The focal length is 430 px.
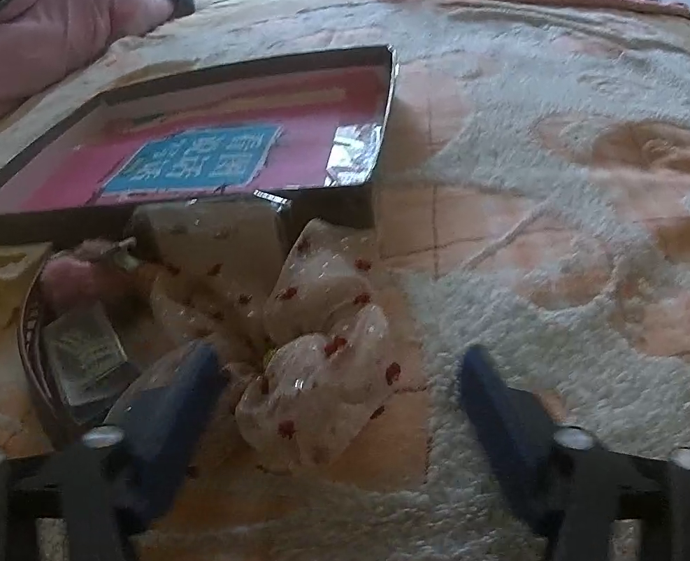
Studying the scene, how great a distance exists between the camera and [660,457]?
93 mm

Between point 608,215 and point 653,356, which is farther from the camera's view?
point 608,215

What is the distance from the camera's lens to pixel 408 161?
0.810 feet

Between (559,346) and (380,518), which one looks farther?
(559,346)

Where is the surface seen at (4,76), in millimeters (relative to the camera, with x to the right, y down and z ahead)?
(-632, -360, 538)

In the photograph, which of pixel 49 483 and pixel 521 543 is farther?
pixel 521 543

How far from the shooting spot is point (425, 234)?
19.2 centimetres

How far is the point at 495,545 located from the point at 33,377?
149 mm

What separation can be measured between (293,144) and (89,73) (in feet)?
1.953

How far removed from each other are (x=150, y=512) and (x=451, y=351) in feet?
0.327

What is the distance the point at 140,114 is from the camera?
0.376m

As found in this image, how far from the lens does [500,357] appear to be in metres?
0.130

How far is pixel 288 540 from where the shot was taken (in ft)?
0.322

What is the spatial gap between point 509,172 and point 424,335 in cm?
13.2

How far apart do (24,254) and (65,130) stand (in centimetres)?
21.3

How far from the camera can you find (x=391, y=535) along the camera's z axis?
3.82 inches

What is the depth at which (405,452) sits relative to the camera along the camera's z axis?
0.111m

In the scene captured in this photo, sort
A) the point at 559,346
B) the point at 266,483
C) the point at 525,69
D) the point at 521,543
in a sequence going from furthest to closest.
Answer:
the point at 525,69
the point at 559,346
the point at 266,483
the point at 521,543

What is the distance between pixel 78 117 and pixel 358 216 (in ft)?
1.130

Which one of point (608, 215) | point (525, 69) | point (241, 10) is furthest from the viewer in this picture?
point (241, 10)

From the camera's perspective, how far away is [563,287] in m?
0.149

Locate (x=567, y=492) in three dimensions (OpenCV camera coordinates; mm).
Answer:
(39, 38, 62)

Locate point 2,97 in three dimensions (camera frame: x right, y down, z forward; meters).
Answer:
(-0.641, -0.324, 0.554)
